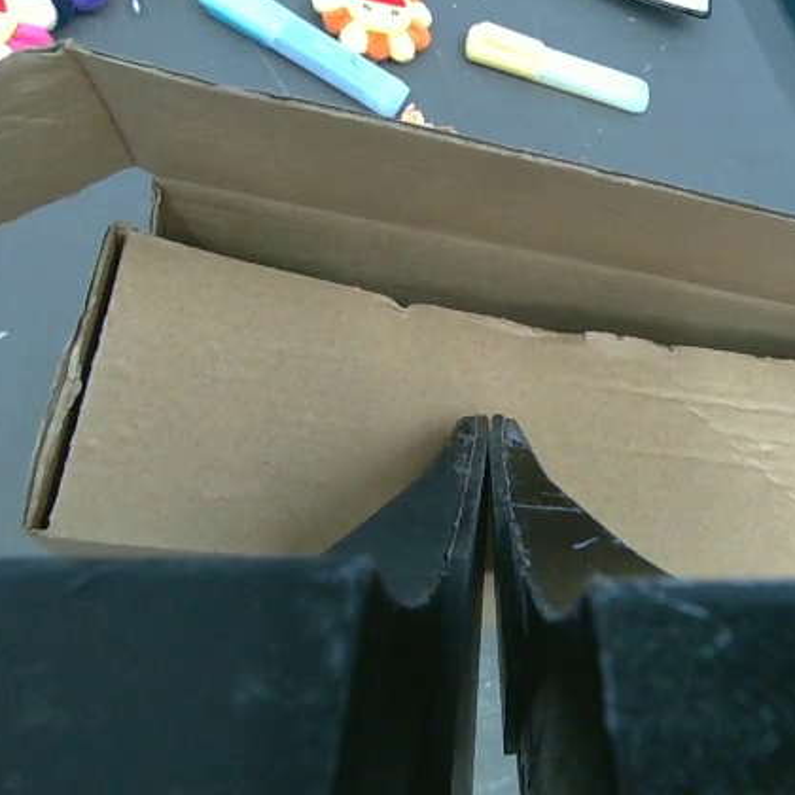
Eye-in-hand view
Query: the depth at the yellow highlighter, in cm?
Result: 43.4 cm.
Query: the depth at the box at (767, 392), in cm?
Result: 18.1 cm.
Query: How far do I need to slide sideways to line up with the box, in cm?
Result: 6.9 cm right.
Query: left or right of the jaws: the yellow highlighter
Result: Right.
